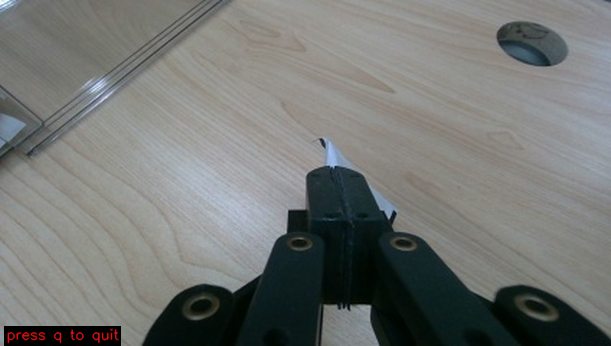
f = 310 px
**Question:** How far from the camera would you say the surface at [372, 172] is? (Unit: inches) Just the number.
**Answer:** 7.1

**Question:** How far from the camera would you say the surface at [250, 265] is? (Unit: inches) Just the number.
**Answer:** 6.1

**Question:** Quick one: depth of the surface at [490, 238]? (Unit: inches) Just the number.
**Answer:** 6.3

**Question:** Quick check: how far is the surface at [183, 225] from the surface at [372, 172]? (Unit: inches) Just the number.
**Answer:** 4.2

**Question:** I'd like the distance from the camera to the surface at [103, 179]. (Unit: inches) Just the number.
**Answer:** 7.0

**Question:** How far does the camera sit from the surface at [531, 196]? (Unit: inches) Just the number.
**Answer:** 6.8

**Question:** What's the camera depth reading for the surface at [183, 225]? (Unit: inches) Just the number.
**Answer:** 6.5

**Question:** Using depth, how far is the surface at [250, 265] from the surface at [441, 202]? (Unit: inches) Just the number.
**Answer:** 4.2

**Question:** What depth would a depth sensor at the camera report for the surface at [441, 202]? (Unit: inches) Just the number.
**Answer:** 6.7

